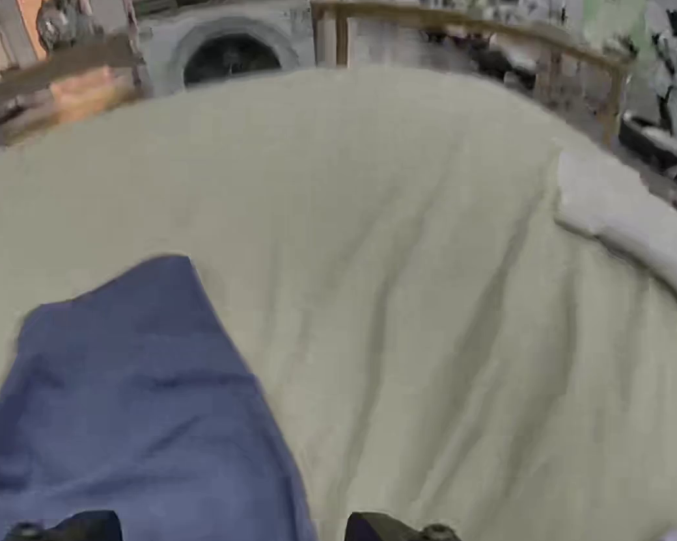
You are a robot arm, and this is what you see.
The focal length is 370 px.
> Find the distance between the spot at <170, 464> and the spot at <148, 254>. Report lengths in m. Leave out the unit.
0.189
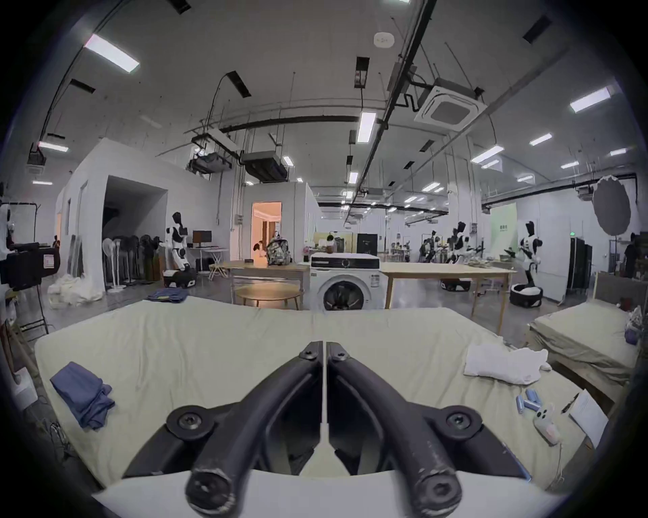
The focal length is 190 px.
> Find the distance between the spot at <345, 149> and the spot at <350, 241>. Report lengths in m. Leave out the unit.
4.187
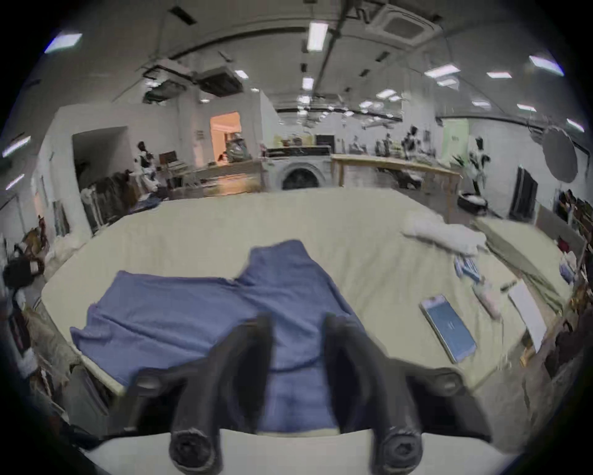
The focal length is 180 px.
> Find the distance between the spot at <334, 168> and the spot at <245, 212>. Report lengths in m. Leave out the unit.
1.095
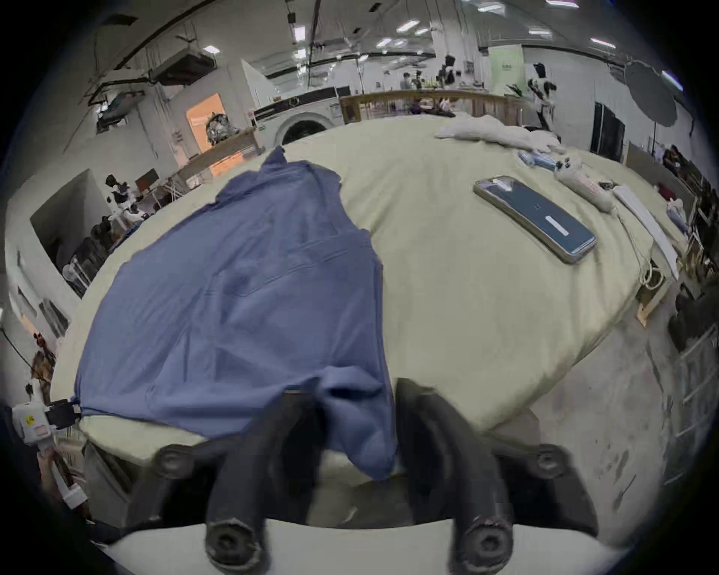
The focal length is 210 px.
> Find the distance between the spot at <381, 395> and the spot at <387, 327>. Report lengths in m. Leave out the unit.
0.056
